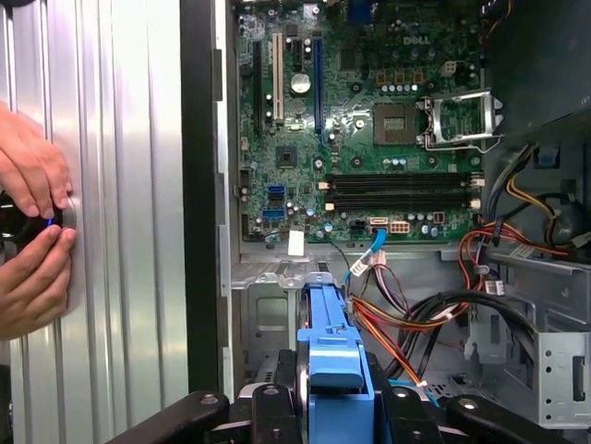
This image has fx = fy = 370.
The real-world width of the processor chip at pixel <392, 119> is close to 3.9 centimetres.
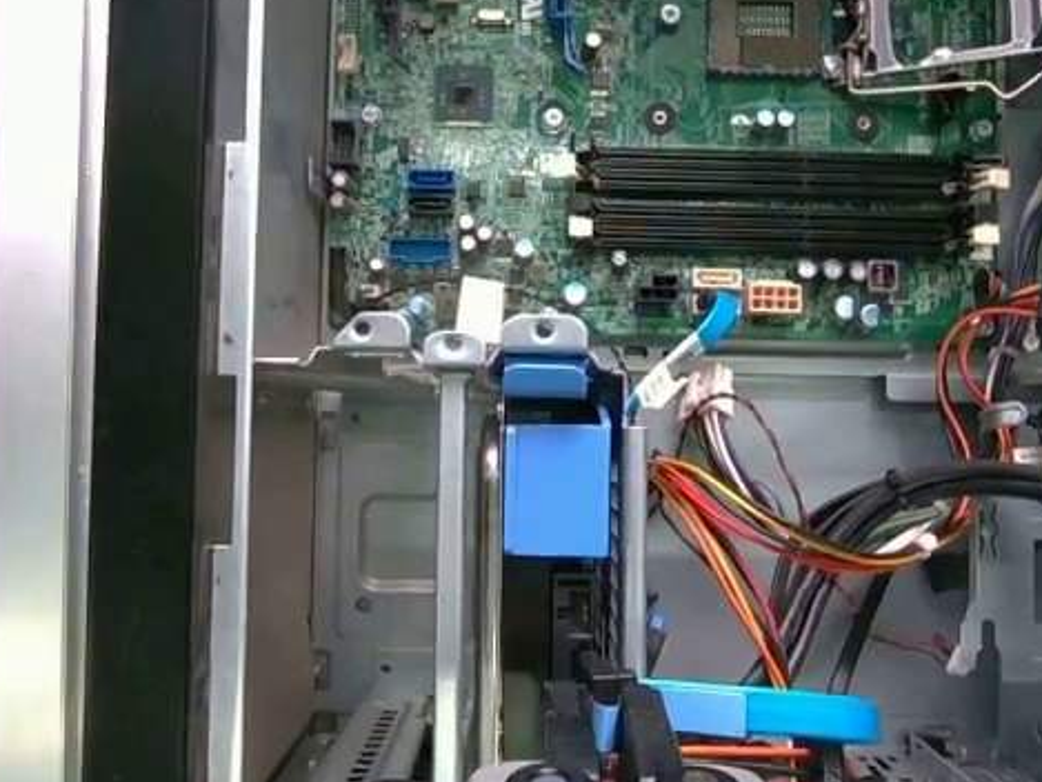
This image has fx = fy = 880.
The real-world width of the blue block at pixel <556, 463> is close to 2.1 centimetres.
